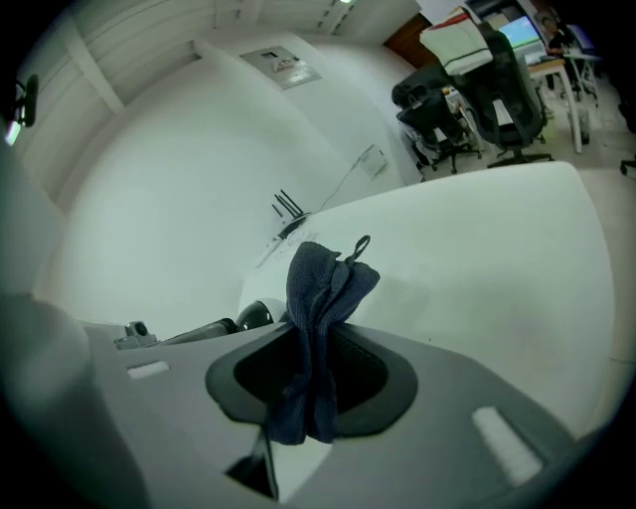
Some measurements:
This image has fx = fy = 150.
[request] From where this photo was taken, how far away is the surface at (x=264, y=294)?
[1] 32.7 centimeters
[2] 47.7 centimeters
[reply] 2
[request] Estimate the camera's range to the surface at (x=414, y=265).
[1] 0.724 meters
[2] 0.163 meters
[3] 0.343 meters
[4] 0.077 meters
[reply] 2
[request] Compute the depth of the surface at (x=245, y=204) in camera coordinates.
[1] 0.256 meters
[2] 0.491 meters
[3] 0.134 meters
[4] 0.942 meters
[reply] 4
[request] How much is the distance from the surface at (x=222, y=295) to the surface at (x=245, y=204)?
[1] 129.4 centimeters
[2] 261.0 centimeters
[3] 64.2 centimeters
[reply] 3
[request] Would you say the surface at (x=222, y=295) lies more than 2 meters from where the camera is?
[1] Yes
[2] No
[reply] 2
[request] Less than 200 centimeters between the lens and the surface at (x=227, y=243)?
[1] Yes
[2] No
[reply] 1
